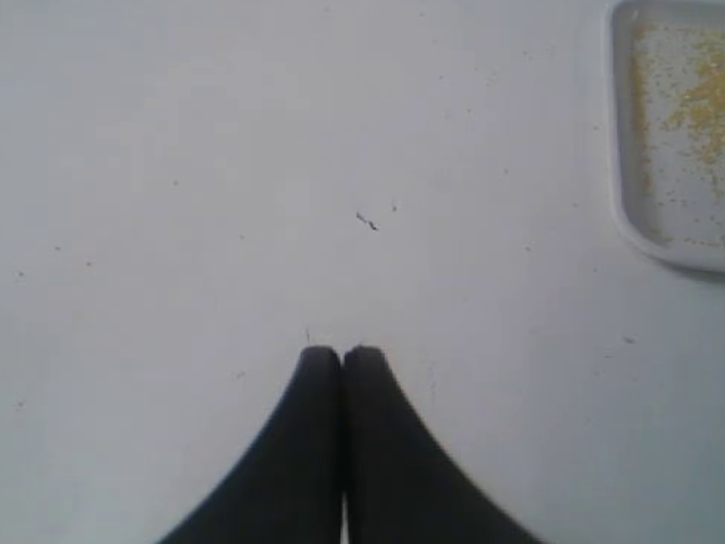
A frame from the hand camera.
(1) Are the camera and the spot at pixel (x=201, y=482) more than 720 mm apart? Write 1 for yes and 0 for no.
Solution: 0
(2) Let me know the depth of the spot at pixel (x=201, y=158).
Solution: 39.3 cm.
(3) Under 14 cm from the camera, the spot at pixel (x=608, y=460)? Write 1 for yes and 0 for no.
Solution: 0
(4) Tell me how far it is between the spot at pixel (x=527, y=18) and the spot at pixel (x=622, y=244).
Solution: 17.0 cm.
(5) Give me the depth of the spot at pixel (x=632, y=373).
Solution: 33.8 cm.
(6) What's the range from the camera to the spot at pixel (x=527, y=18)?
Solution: 45.5 cm.
